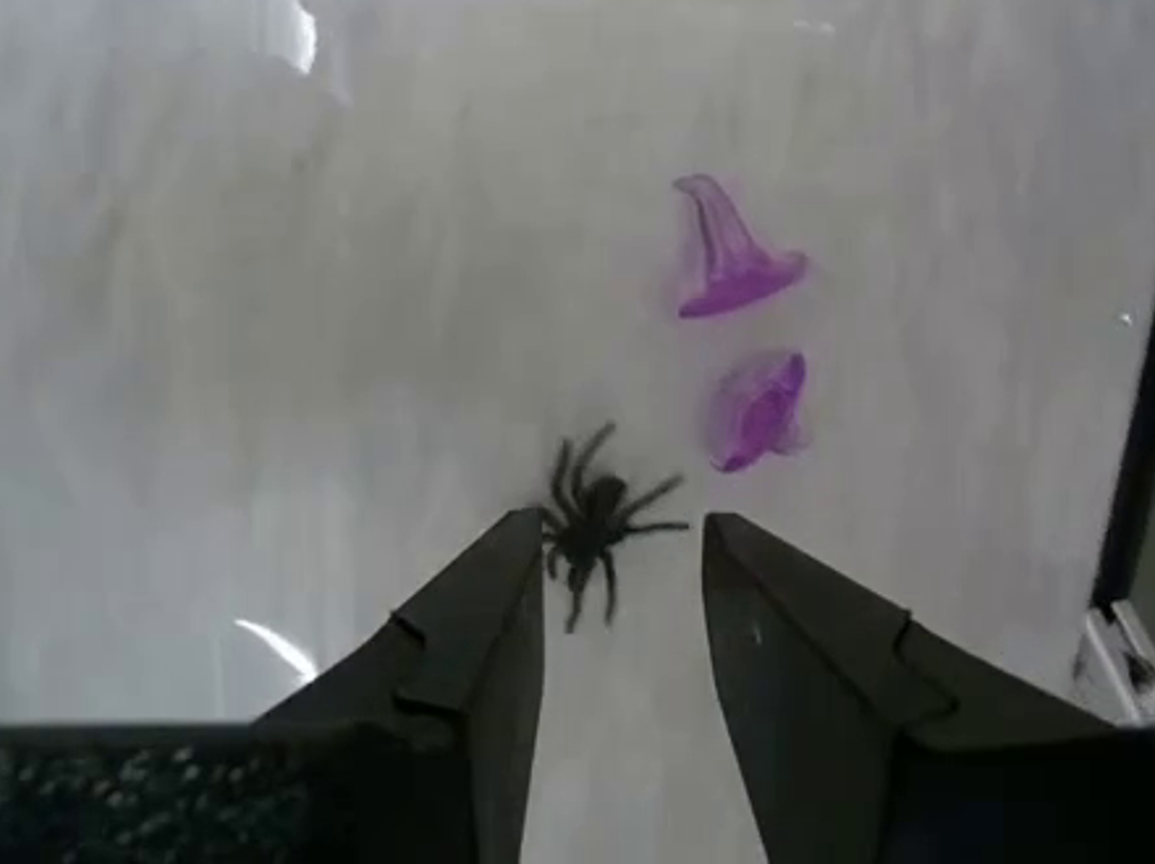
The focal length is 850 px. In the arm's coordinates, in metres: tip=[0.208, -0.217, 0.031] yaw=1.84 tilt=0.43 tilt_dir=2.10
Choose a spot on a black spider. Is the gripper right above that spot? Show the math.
Black spider: pixel (585, 527)
Going straight down, the gripper lands at: (530, 470)
Gap right in the image ≈ 0.010 m
Gap up in the image ≈ -0.011 m
Image right, in the arm's axes = (cos(yaw), sin(yaw)) = (cos(1.84), sin(1.84)) = (-0.266, 0.964)
Image up, in the arm's axes = (-sin(yaw), cos(yaw)) = (-0.964, -0.266)
Move = gap right * image right + gap up * image up = 0.010 * (-0.266, 0.964) + (-0.011) * (-0.964, -0.266) = (0.008, 0.013) m
Target = tip + move = (0.208, -0.217) + (0.008, 0.013) = (0.216, -0.204) m
Distance to move = sqrt(0.008^2 + 0.013^2) = 0.015 m
Lined up (within 0.02 m)? 0.015 < 0.02, so yes
